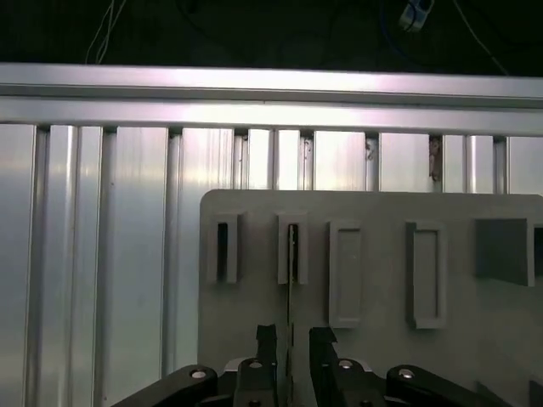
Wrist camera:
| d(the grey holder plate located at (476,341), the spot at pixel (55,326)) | 25cm. |
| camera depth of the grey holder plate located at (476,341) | 19cm. |
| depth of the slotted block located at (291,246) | 18cm. |
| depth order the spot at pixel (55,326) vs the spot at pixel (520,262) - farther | The spot at pixel (55,326). |
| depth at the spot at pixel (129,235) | 20cm. |
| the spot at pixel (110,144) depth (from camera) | 21cm. |
